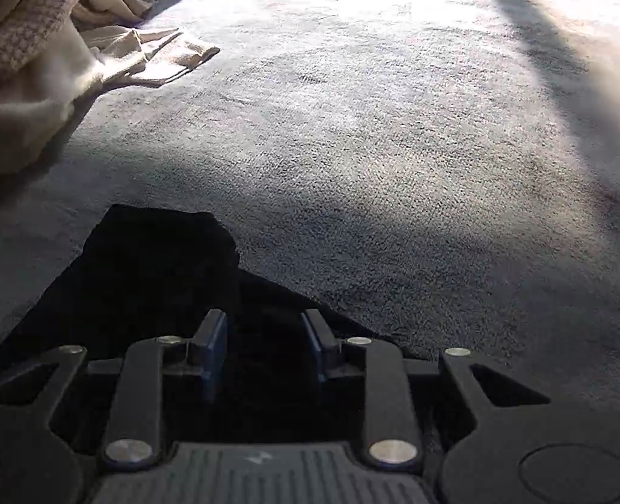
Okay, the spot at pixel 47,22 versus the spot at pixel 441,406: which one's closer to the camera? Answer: The spot at pixel 441,406.
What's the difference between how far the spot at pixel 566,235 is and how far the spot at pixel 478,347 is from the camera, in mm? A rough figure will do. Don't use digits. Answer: Thirty-eight millimetres.
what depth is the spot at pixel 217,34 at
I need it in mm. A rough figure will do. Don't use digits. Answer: Four hundred eighty-four millimetres.
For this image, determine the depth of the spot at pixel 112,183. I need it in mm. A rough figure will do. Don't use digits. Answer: Three hundred twenty-six millimetres.
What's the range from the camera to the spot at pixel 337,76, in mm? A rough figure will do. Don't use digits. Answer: Three hundred ninety-five millimetres.
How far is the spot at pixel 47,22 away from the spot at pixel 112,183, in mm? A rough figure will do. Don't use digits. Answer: Two hundred forty millimetres.
